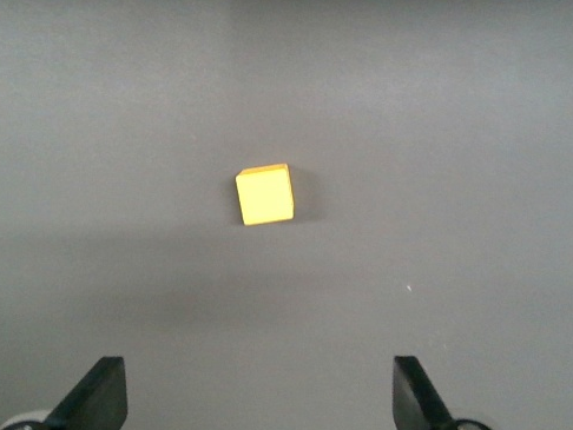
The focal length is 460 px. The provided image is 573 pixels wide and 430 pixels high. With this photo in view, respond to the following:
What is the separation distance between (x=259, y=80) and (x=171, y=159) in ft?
0.42

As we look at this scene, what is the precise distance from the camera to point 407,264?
0.51 metres

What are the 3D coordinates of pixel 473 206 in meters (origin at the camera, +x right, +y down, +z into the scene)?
(0.202, -0.009, 0.496)

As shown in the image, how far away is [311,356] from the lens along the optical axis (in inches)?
21.17

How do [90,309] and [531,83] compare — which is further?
[90,309]

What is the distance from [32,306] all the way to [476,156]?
532 mm

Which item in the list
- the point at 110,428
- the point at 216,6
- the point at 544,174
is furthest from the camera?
the point at 544,174

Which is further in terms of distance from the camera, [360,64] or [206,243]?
[206,243]

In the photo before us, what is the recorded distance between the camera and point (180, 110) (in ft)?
1.57

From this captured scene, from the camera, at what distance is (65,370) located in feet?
1.80

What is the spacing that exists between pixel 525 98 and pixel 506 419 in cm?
37.7

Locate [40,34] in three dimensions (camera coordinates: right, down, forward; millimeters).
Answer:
(-256, -188, 466)

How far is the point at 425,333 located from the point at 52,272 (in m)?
0.44

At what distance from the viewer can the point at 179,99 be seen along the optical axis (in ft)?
1.57

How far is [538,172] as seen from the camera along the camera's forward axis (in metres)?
0.49

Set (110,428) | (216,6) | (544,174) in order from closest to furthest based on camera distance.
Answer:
(110,428)
(216,6)
(544,174)

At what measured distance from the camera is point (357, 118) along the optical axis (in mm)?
478

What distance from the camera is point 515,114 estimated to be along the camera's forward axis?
0.47 m

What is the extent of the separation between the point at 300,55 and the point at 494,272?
1.046 feet

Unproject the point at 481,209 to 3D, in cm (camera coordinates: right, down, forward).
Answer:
(21.1, -0.6, 49.6)

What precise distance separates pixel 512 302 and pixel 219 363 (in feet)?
1.13

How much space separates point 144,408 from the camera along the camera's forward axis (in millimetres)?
557

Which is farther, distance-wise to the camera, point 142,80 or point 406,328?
point 406,328
